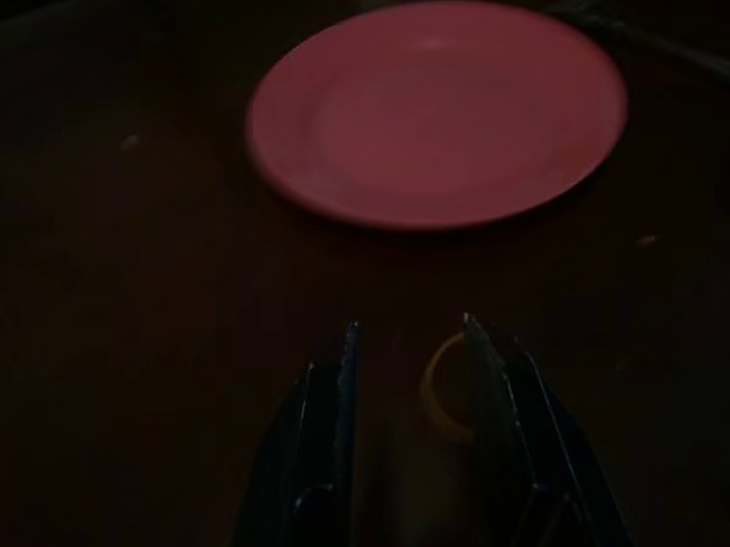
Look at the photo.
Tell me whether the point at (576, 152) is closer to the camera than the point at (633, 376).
No

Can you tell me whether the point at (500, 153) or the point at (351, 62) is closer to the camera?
The point at (500, 153)

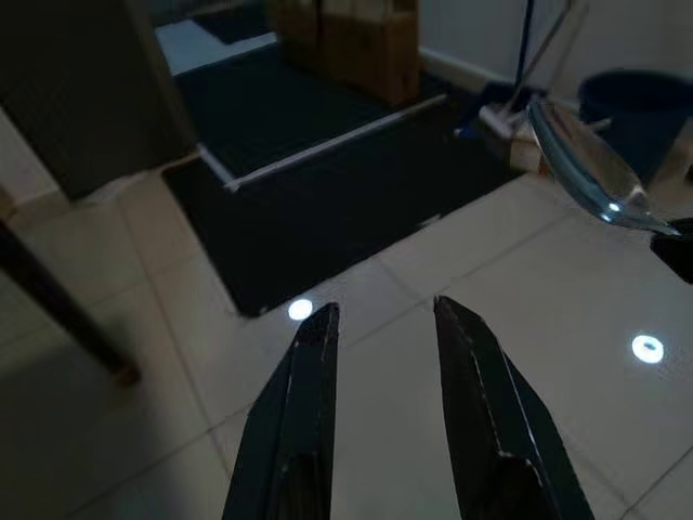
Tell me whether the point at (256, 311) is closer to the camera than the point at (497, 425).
No

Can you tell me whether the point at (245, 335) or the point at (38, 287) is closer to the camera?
The point at (38, 287)

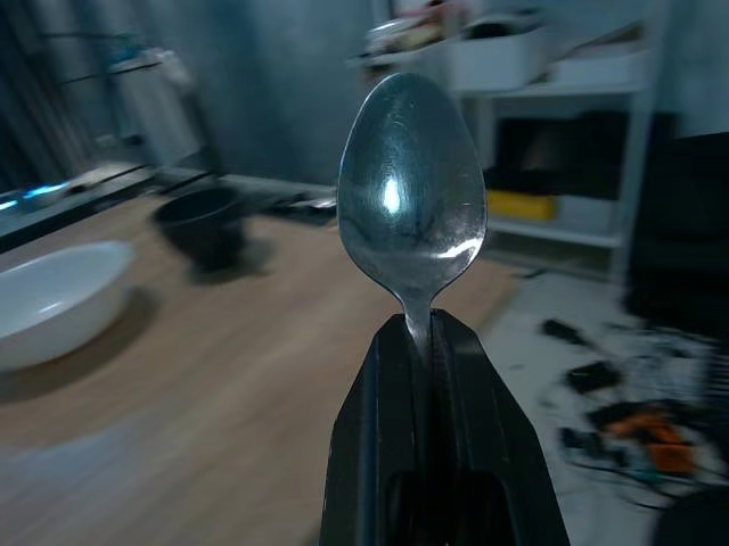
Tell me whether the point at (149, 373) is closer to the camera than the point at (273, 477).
No

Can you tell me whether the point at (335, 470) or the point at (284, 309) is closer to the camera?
The point at (335, 470)

